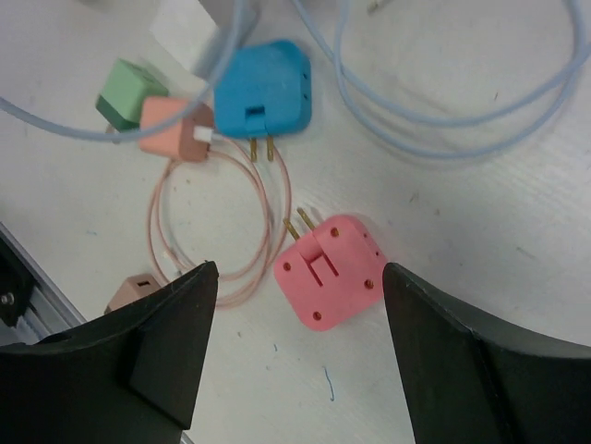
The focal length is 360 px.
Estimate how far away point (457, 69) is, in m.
0.192
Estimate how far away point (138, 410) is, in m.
0.079
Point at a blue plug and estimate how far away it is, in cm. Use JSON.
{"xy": [263, 92], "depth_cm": 22.5}
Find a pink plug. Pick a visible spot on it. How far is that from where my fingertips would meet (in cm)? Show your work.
Where the fingertips would meet: at (299, 271), depth ≈ 14.9 cm
Pink plug: at (329, 273), depth ≈ 21.8 cm
Forward = object depth - fingertip depth = 21.8 - 14.9 = 6.9 cm
Right of the fingertips ≈ 1.7 cm
Down from the fingertips ≈ 0.9 cm
Straight-line distance = √(forward² + right² + down²) = √(6.9² + 1.7² + 0.9²) = 7.2 cm
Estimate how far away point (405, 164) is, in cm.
20.7
